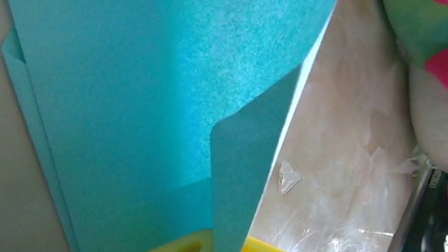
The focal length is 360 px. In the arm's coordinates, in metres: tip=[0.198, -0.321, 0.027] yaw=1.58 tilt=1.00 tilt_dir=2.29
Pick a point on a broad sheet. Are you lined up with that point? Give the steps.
Broad sheet: pixel (174, 32)
Spot straight below the gripper: (179, 241)
Gap right in the image ≈ -0.011 m
Gap up in the image ≈ 0.056 m
Image right, in the arm's axes = (cos(yaw), sin(yaw)) = (cos(1.58), sin(1.58)) = (-0.009, 1.000)
Image up, in the arm's axes = (-sin(yaw), cos(yaw)) = (-1.000, -0.009)
Move = gap right × image right + gap up × image up = -0.011 × (-0.009, 1.000) + 0.056 × (-1.000, -0.009) = (-0.056, -0.012) m
New position = tip + move = (0.198, -0.321) + (-0.056, -0.012) = (0.142, -0.333) m
Distance to move = √((-0.056)² + (-0.012)²) = 0.057 m
Lined up (within 0.02 m)? 0.057 ≥ 0.02, so no
